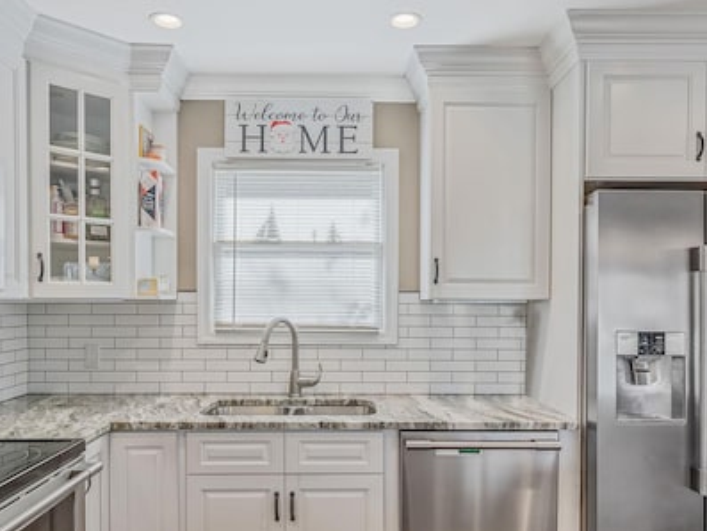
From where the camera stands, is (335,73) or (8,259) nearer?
(8,259)

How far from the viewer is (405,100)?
322cm

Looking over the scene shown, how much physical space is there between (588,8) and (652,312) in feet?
3.68

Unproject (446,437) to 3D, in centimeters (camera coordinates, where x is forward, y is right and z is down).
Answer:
(249, 35, 65)

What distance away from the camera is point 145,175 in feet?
9.60

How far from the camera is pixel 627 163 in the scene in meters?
2.58

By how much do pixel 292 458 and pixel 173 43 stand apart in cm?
175

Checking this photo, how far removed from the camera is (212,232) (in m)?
3.20

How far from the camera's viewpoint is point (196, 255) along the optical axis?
3.19 m

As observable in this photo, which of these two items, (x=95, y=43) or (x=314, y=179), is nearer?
(x=95, y=43)

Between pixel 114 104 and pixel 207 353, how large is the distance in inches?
46.8

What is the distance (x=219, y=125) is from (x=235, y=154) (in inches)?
6.5

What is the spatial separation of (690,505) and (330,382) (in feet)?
5.19

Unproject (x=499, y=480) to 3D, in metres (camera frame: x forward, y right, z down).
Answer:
(2.49, 0.55, 0.82)

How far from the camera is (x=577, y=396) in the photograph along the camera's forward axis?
2.52 meters

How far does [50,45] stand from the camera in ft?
8.66

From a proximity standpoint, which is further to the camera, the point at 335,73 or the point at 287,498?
the point at 335,73

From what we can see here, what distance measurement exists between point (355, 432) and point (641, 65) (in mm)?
1762

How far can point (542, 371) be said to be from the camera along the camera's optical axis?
2.95 meters

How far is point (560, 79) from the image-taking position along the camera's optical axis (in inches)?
110

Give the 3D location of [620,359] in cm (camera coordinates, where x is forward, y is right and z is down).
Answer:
(238, 95, 34)
